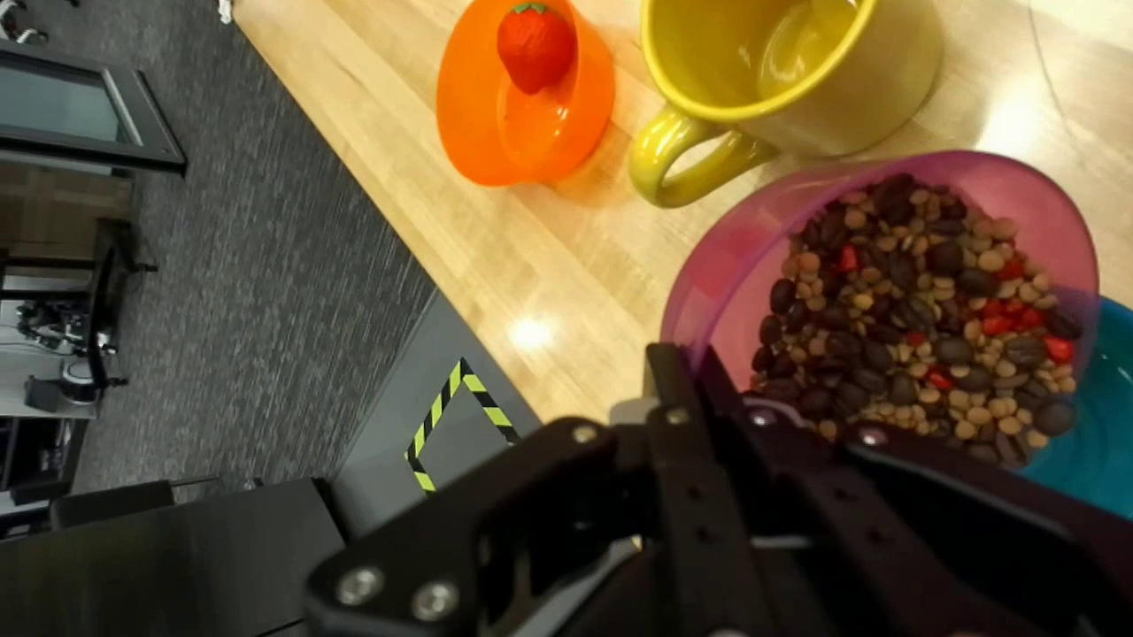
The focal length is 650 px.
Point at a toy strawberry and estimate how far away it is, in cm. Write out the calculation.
Pixel: (535, 48)
Edge pixels: (501, 60), (574, 28)
Size in the image = √((574 - 501)² + (60 - 28)²) = 80 px
Actual size ≈ 4.6 cm
Distance from the camera = focal length × actual size / size in the image = 650 × 4.6 / 80 = 37.4 cm
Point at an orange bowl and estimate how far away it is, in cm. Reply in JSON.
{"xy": [496, 116], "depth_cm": 43.5}
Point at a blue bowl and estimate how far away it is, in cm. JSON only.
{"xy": [1106, 425], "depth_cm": 23.1}
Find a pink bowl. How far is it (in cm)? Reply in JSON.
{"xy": [1000, 189], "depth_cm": 17.3}
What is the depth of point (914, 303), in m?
0.183
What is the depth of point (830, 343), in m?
0.189
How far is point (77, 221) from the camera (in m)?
3.746
